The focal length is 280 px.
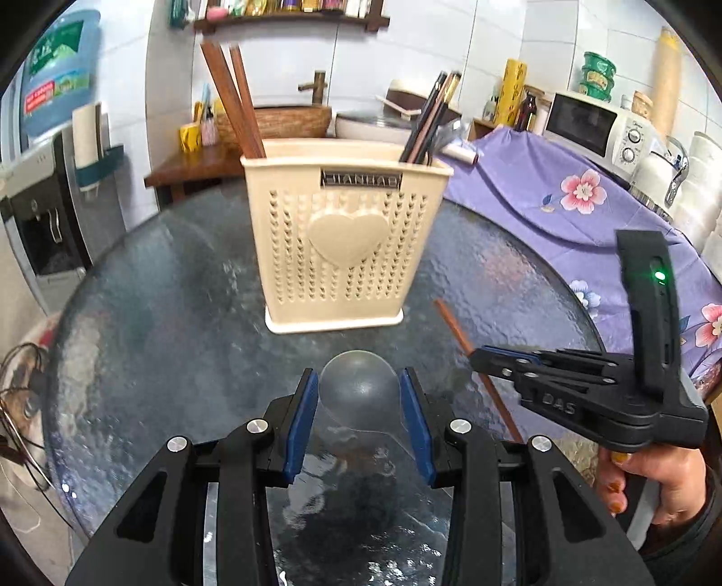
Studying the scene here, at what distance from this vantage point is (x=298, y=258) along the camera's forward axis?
197 mm

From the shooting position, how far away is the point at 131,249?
12.56 inches

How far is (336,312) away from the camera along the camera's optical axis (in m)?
0.248

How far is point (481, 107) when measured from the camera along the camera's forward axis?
100.9 centimetres

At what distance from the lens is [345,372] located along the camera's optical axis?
5.22 inches

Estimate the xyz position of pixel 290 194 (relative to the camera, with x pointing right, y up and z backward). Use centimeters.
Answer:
(-4.4, 6.8, -15.9)

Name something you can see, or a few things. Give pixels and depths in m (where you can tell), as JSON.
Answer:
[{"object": "cream utensil holder", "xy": [345, 235], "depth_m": 0.189}, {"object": "translucent spoon bowl", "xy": [360, 388], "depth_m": 0.126}, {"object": "purple flowered cloth", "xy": [564, 189], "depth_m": 0.633}, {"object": "microwave", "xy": [596, 126]}, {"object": "water dispenser", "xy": [50, 189]}, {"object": "glass table", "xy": [136, 316]}]

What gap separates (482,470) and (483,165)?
87.4 centimetres

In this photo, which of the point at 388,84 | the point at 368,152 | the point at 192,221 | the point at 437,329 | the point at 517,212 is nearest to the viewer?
the point at 368,152

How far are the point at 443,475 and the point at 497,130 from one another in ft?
4.091

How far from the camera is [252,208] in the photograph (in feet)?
0.529

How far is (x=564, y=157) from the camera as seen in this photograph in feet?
2.111

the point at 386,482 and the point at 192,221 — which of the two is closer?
the point at 386,482

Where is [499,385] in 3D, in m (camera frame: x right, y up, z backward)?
(0.132, -0.078, -0.233)

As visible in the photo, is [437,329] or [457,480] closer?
[457,480]

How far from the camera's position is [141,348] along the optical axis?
206mm

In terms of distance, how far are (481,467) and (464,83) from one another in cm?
144.5

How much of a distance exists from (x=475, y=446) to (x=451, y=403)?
161mm
